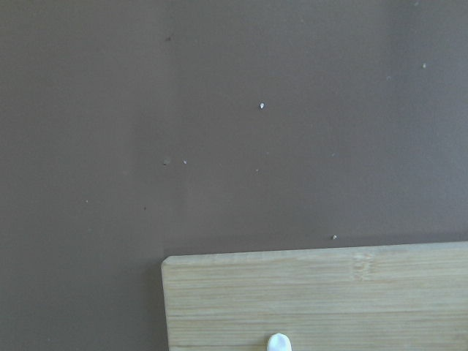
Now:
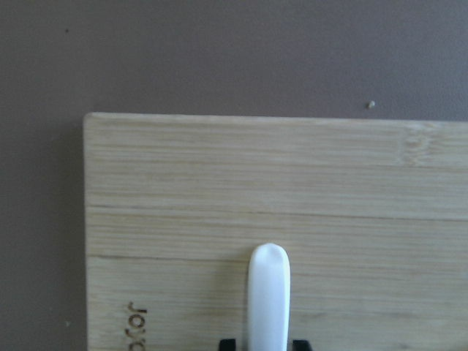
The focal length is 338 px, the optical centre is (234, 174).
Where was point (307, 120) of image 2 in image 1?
[292, 257]
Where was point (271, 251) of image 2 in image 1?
[279, 339]
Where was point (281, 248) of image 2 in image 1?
[285, 336]
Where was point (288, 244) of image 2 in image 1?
[290, 333]
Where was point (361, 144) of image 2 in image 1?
[327, 269]
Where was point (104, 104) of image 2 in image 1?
[170, 249]
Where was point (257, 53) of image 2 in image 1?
[259, 211]
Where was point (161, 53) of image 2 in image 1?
[201, 216]
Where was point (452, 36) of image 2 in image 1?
[381, 190]
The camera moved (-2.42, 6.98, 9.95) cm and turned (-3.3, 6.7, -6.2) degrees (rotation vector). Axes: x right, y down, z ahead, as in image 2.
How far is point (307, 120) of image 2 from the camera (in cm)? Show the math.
Match in image 1: (292, 257)
Lens distortion: small
Without the rotation = (292, 257) rotated by (3.3, -6.7, 6.2) degrees = (244, 239)
Parallax in y = 239 - 120 = 119 px
Pixels from centre = 239 - 174 = 65 px
Depth = (focal length * move down - pixels from centre * move ahead) / parallax = (338 * 6.98 - 65 * 9.95) / 119 = (2359.24 - 646.75) / 119 = 1712.49 / 119 = 14.4 cm
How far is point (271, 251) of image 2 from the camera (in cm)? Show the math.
Match in image 1: (279, 339)
Lens distortion: small
Without the rotation = (279, 339) rotated by (3.3, -6.7, 6.2) degrees = (222, 316)
Parallax in y = 316 - 251 = 65 px
Pixels from centre = 316 - 174 = 142 px
Depth = (focal length * move down - pixels from centre * move ahead) / parallax = (338 * 6.98 - 142 * 9.95) / 65 = (2359.24 - 1412.9) / 65 = 946.34 / 65 = 14.6 cm
